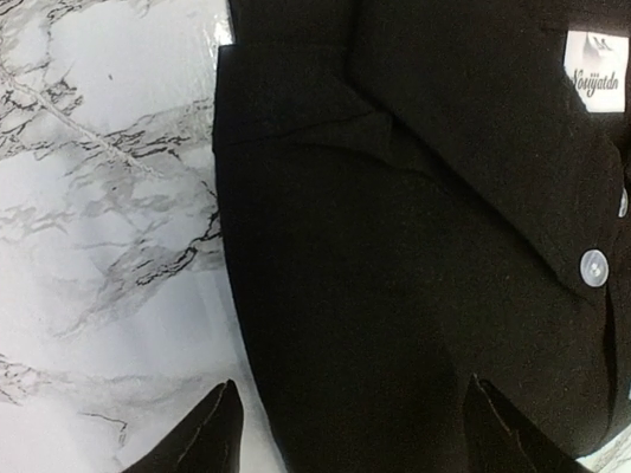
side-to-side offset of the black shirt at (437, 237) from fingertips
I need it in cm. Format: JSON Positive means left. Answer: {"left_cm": -2.5}
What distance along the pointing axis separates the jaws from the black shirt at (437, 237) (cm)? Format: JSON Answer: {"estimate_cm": 3.8}
